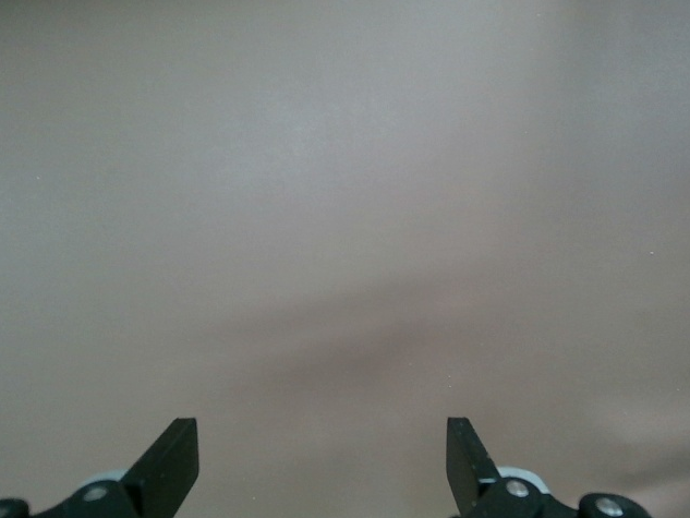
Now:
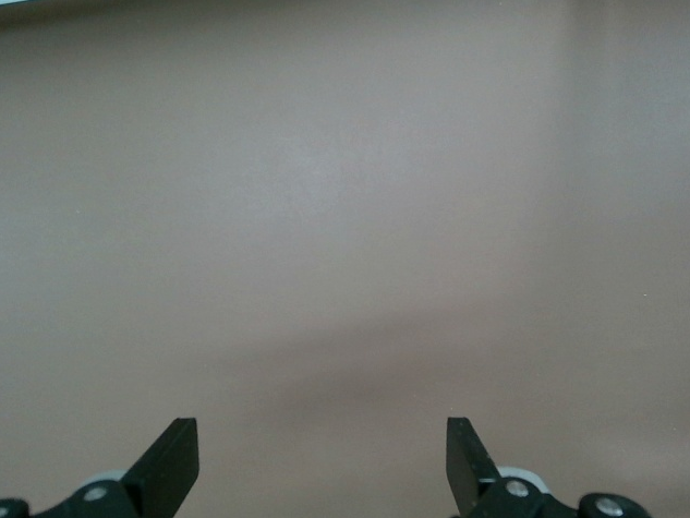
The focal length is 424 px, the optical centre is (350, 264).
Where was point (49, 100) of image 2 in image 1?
out of view
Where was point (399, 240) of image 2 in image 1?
[391, 200]
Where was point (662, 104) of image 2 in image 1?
[679, 40]
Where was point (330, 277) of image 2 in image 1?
[318, 242]
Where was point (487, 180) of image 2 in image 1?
[485, 132]
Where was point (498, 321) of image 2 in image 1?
[498, 284]
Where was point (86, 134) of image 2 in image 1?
[41, 91]
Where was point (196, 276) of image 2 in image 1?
[174, 245]
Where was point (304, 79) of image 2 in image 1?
[281, 22]
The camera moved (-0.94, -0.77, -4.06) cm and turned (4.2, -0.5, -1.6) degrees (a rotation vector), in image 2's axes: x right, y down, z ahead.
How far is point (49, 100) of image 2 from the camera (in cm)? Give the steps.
Match in image 1: out of view, so can't triangulate
Estimated depth ≈ 58.2 cm
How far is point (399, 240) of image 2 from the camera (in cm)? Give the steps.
Match in image 1: (391, 200)
Lens distortion: small
Corrected for the turn = (391, 200) rotated by (-4.2, 0.5, 1.6) degrees = (396, 233)
Disparity in y = 233 − 240 = -7 px, too small to triangulate
Estimated depth ≈ 61.3 cm
